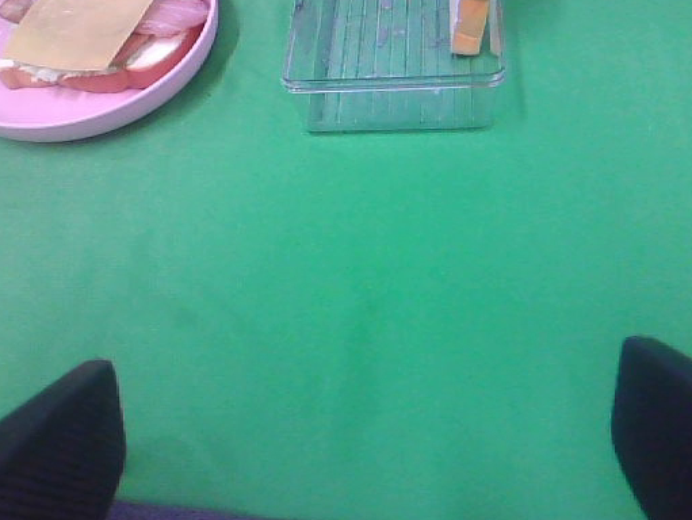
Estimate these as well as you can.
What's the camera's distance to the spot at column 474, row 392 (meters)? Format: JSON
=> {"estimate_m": 0.330}
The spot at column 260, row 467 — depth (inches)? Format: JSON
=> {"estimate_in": 12.8}
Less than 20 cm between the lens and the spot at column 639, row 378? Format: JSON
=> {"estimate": true}
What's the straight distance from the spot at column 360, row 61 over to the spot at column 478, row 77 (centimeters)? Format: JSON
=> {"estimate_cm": 10.7}
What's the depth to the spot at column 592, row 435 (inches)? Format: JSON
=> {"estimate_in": 12.4}
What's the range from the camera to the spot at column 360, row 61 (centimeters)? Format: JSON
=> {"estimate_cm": 45.7}
